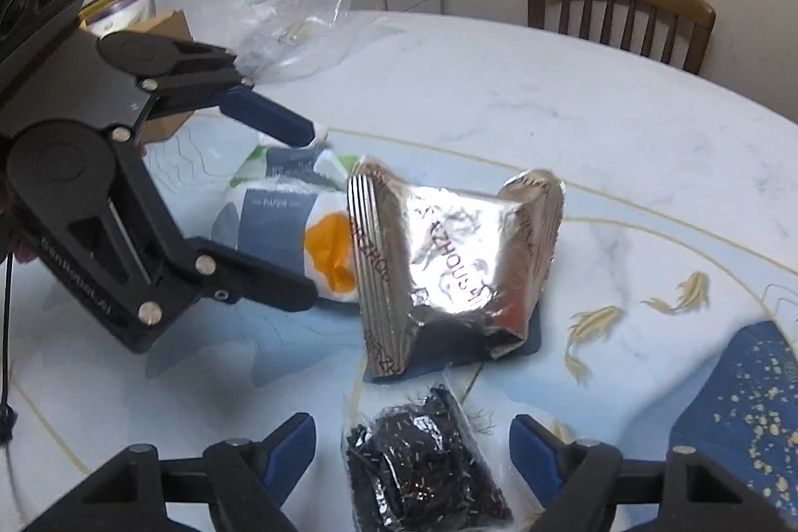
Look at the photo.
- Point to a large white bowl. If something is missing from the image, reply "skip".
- skip
